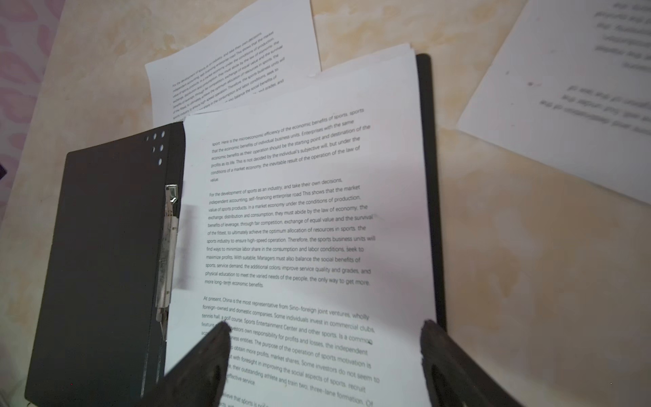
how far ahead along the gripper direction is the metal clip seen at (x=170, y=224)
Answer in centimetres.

The gripper's remaining advance to be level with the metal clip seen at (x=170, y=224) is 12.0 cm.

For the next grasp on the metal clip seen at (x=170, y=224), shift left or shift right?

To line up with the metal clip seen at (x=170, y=224), the gripper must shift left.

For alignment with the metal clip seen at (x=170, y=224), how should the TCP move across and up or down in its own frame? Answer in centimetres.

The sideways and vertical offset from the gripper's axis to the metal clip seen at (x=170, y=224) is 13.8 cm left and 2.2 cm down.

